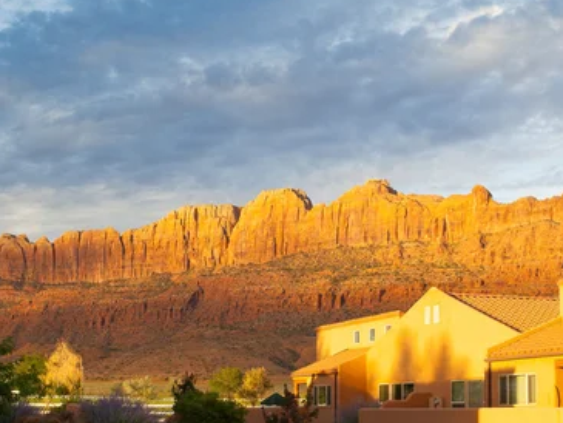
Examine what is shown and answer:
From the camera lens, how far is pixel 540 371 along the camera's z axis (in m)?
31.0

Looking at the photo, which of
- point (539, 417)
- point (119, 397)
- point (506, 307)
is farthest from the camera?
point (506, 307)

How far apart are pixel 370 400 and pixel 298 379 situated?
20.7ft

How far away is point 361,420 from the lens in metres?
36.0

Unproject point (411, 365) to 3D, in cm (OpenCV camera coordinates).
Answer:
(497, 589, 4049)

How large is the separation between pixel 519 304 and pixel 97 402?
16.5 meters

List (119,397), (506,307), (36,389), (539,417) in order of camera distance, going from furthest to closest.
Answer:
1. (36,389)
2. (506,307)
3. (119,397)
4. (539,417)

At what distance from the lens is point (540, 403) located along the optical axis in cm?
3099

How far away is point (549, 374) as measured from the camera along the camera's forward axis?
30.5 m

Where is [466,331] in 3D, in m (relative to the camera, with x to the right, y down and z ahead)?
(6.46, 4.17, 36.89)

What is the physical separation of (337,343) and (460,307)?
15733 millimetres

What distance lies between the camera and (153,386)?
75.8 meters

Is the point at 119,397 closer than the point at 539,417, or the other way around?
the point at 539,417

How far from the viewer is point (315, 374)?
45.7m

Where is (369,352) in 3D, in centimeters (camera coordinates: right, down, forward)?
(368, 591, 4416)

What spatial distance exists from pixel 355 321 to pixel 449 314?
42.0 ft

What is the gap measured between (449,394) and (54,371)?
1363 inches

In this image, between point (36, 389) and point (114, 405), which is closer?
point (114, 405)

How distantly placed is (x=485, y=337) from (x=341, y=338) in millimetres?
16983

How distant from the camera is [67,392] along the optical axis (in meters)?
62.9

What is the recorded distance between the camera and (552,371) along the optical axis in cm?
3025

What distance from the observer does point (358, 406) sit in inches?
1621

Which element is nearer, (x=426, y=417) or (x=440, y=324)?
(x=426, y=417)
